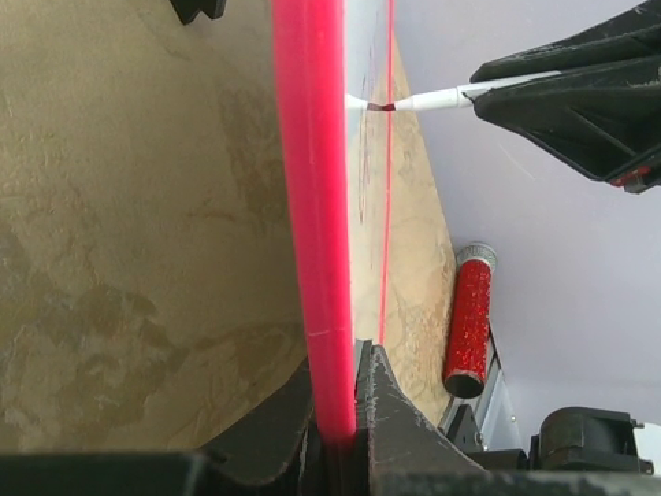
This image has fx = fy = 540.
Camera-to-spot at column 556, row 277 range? about 64.8 cm
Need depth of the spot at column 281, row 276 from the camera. about 30.1 cm
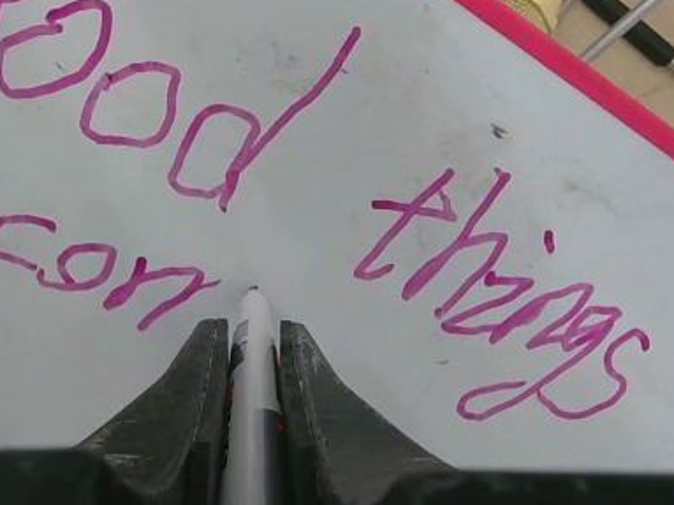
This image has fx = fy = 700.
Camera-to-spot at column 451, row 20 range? about 15.4 cm
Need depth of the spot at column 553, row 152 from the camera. about 16.8 cm
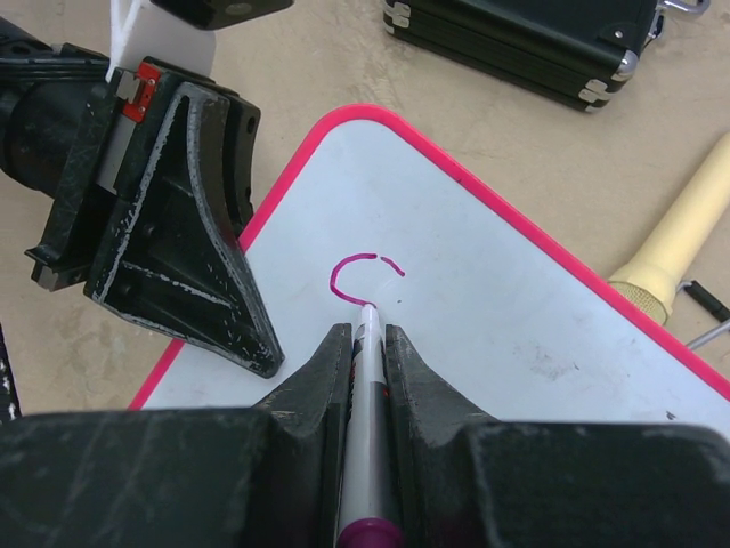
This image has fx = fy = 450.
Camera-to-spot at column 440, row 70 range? about 39.3 cm
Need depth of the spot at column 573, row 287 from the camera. about 17.3 cm
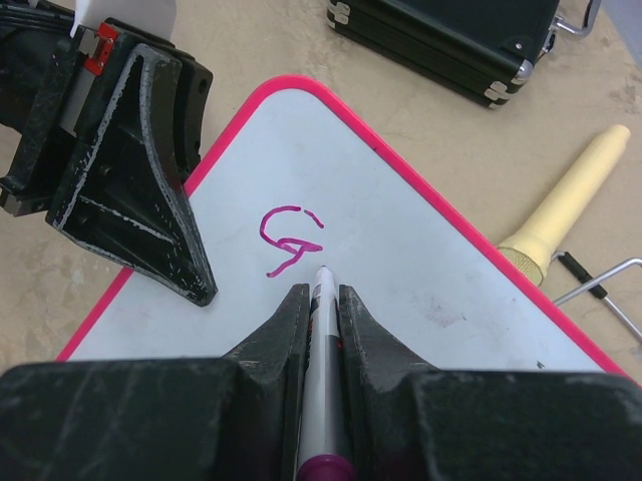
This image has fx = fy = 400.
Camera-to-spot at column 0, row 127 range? about 34.2 cm
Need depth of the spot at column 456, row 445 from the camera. about 3.5 cm
